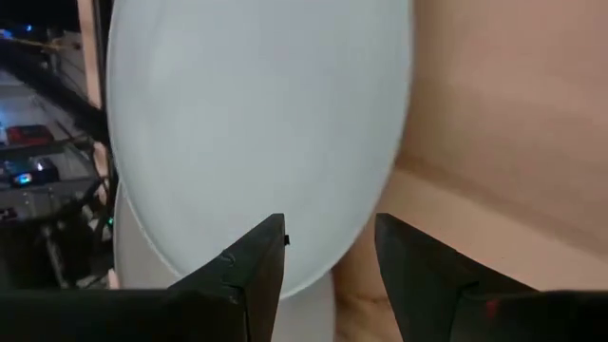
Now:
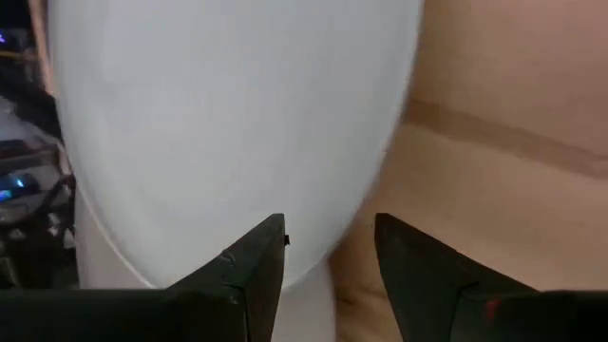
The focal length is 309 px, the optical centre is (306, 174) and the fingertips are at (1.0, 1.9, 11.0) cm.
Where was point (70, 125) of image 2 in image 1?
[117, 134]
